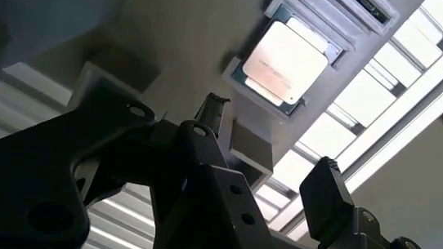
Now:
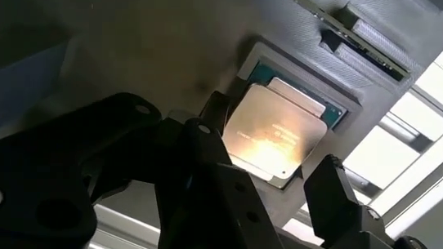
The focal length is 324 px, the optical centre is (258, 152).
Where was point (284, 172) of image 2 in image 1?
[291, 98]
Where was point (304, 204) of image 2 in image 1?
[302, 137]
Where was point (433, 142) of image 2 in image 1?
[406, 88]
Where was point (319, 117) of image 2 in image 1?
[323, 53]
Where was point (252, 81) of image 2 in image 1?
[275, 19]
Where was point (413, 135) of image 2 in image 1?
[391, 83]
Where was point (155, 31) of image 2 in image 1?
out of view
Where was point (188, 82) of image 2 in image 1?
[223, 19]
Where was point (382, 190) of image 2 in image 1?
[365, 128]
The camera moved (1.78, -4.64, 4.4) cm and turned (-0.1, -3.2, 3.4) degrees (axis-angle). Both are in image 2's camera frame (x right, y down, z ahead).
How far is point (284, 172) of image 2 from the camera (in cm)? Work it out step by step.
In image 1: (291, 98)
Lens distortion: small
With the camera's turn undone = (291, 98) rotated by (0.1, 3.2, -3.4) degrees = (306, 95)
Shift in y = 95 - 172 = -77 px
Pixels from centre = 95 - 152 = -57 px
Depth = (focal length * move down - pixels from centre * move ahead) / shift = (324 * (-4.64) - (-57) * 4.4) / (-77) = (-1503.36 - (-250.8)) / (-77) = -1252.56 / (-77) = 16.3 cm
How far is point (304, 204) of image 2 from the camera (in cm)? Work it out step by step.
In image 1: (302, 137)
Lens distortion: small
With the camera's turn undone = (302, 137) rotated by (0.1, 3.2, -3.4) degrees = (320, 133)
Shift in y = 133 - 204 = -71 px
Pixels from centre = 133 - 152 = -19 px
Depth = (focal length * move down - pixels from centre * move ahead) / shift = (324 * (-4.64) - (-19) * 4.4) / (-71) = (-1503.36 - (-83.6)) / (-71) = -1419.76 / (-71) = 20.0 cm
